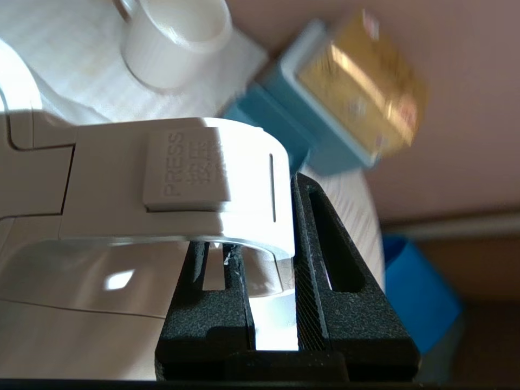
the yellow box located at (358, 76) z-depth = 357 mm.
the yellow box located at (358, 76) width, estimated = 136 mm.
